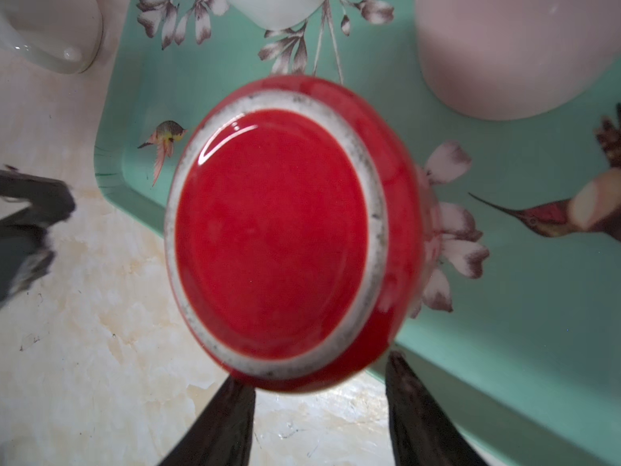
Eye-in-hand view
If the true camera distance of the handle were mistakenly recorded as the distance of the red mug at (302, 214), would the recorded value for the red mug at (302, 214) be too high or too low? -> too high
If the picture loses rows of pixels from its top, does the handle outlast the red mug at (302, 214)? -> no
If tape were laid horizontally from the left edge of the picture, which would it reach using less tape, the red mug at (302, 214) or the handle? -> the handle
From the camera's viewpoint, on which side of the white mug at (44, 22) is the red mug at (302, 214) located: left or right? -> right
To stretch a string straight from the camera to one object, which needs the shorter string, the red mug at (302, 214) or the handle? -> the red mug
